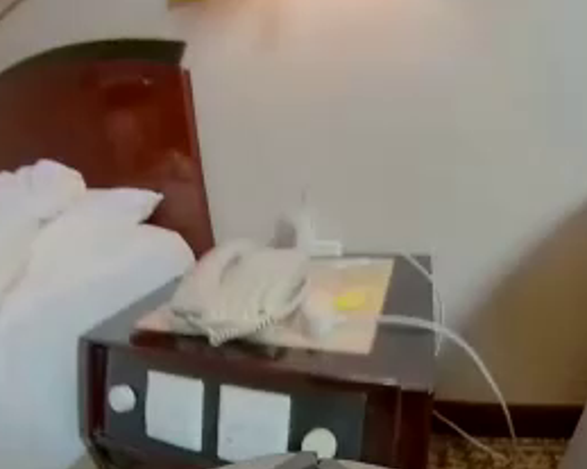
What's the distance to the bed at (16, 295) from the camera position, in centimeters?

roughly 43.4 cm

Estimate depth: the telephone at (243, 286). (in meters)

roughly 0.475 m

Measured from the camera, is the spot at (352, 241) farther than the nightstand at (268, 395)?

yes

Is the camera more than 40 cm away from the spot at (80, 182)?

yes

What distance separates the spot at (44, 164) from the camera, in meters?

roughly 0.676 m

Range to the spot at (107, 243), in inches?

roughly 26.3 in

